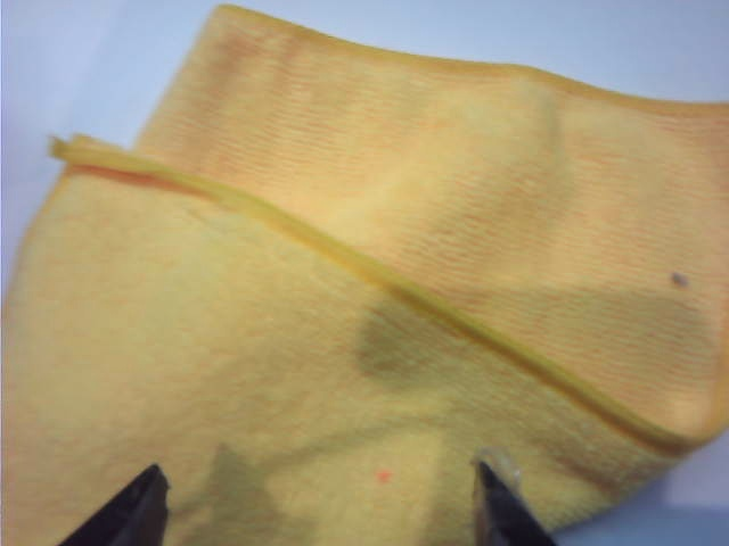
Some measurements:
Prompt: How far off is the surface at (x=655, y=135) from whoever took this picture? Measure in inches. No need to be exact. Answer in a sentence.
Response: The depth of the surface at (x=655, y=135) is 6 inches.

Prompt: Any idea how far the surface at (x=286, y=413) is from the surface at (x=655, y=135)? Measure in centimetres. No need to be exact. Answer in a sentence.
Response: The vector from the surface at (x=286, y=413) to the surface at (x=655, y=135) has a length of 13 centimetres.

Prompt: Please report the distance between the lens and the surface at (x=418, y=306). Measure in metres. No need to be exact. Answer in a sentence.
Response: Relative to the camera, the surface at (x=418, y=306) sits at a depth of 0.13 metres.

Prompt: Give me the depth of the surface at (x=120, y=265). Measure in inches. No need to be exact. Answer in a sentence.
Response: The surface at (x=120, y=265) lies at roughly 5 inches from the camera.

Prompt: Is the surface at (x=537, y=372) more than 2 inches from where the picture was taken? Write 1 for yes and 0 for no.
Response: 1

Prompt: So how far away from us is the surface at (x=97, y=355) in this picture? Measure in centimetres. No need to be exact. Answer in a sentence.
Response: The surface at (x=97, y=355) is at a depth of 13 centimetres.

